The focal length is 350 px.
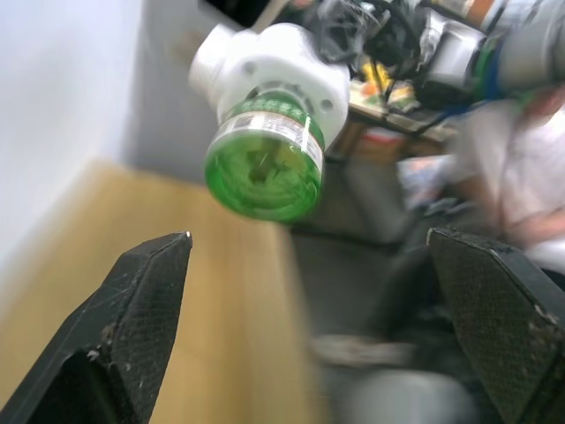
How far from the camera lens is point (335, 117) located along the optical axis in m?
0.152

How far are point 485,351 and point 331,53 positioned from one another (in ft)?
0.412

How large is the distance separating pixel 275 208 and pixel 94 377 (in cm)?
9.4

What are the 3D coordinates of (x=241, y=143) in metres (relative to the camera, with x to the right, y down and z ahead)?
(-0.013, -0.024, 0.127)

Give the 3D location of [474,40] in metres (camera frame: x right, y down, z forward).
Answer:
(0.178, -0.154, 0.312)

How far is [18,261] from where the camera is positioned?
0.302 m

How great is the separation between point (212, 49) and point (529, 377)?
15.4 centimetres

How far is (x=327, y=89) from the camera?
14.4cm

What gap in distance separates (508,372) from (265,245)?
0.447 m

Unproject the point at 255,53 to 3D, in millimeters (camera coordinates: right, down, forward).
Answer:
(-9, -63, 141)

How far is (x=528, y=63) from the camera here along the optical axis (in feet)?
0.905

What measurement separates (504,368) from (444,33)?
0.331 metres

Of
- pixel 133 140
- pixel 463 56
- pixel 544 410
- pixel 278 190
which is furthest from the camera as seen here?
pixel 133 140

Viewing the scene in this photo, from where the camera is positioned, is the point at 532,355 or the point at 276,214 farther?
the point at 276,214

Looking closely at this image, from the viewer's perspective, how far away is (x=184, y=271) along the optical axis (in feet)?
0.310

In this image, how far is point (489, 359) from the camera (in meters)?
0.073

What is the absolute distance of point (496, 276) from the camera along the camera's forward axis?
73 millimetres

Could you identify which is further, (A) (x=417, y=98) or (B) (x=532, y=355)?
(A) (x=417, y=98)

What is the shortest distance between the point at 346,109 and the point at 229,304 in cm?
29.3

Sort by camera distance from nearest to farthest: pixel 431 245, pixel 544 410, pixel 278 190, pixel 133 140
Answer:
pixel 544 410, pixel 431 245, pixel 278 190, pixel 133 140

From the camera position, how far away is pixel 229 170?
13.4cm

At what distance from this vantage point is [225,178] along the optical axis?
5.37 inches

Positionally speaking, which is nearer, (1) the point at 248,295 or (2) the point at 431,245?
(2) the point at 431,245
